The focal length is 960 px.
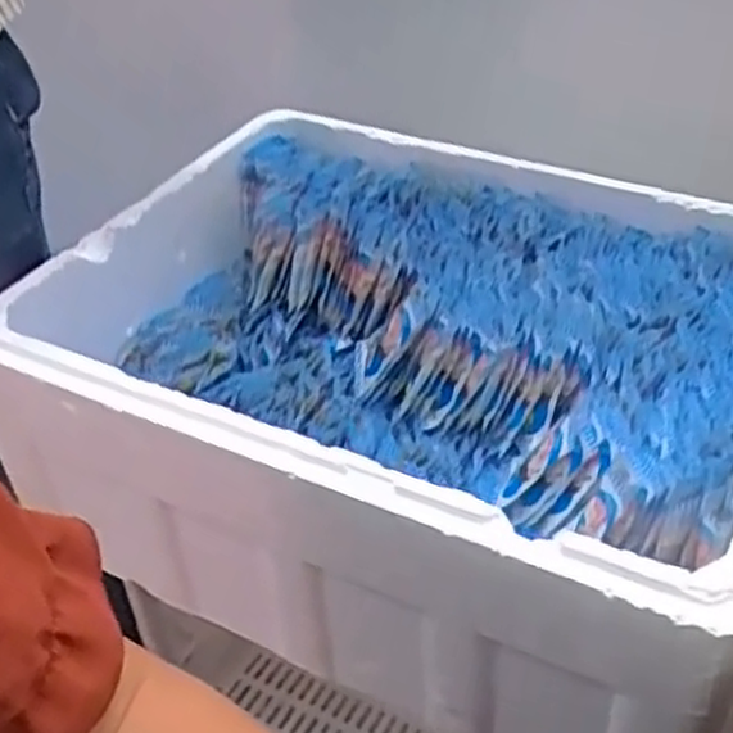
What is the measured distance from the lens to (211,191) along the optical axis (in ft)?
2.896

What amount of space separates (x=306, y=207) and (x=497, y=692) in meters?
0.442

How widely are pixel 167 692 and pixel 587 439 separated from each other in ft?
1.179

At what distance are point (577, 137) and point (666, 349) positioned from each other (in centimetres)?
18.9

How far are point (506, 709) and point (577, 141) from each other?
433 mm

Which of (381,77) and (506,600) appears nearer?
(506,600)

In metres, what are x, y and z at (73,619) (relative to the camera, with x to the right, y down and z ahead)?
(-0.099, 0.086, 0.326)

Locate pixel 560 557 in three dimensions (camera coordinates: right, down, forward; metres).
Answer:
(0.104, 0.103, 0.509)

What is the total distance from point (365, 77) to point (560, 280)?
302 millimetres

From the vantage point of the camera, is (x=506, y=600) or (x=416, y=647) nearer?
(x=506, y=600)

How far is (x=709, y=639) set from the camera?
1.565 ft

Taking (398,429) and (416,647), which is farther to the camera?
(398,429)

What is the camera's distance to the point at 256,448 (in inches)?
23.19

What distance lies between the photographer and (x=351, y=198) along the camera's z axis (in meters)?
0.890

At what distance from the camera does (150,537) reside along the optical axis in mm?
717

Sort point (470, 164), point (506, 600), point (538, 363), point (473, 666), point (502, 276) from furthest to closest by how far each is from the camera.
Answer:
point (470, 164) → point (502, 276) → point (538, 363) → point (473, 666) → point (506, 600)

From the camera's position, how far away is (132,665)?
36.6cm

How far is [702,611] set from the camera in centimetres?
47.4

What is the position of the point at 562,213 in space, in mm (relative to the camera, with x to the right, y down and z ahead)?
(171, -133, 833)

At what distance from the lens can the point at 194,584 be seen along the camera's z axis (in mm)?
720

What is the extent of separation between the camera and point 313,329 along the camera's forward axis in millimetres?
868

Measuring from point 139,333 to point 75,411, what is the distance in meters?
0.185

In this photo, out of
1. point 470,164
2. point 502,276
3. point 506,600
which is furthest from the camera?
point 470,164
